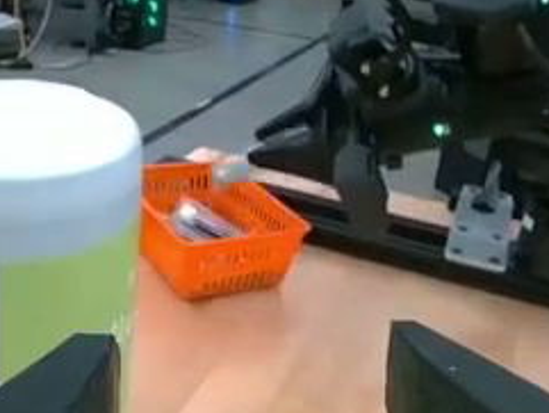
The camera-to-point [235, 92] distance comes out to 4133 millimetres.
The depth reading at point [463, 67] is 466 millimetres.
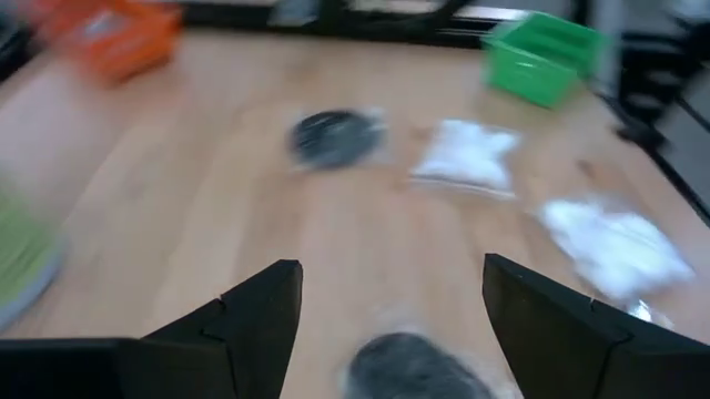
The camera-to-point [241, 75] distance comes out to 437 millimetres.
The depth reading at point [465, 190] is 339 millimetres.
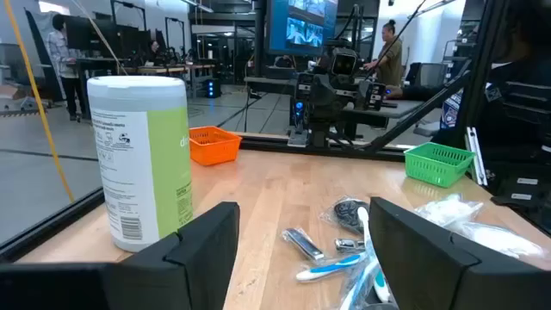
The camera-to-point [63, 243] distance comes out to 367 millimetres.
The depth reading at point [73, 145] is 3200 millimetres.
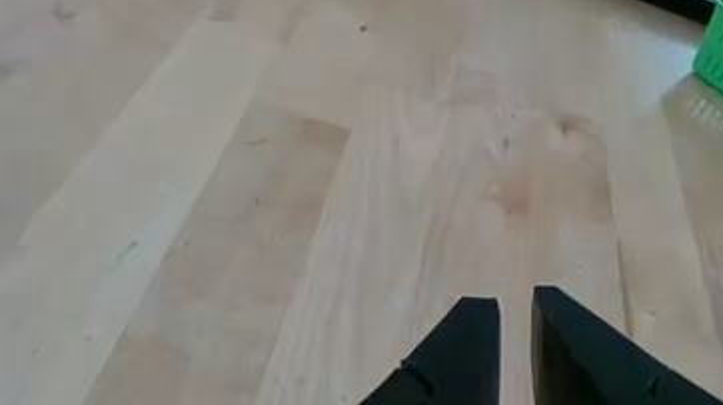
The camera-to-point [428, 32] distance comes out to 397 millimetres.
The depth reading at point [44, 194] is 256 millimetres.
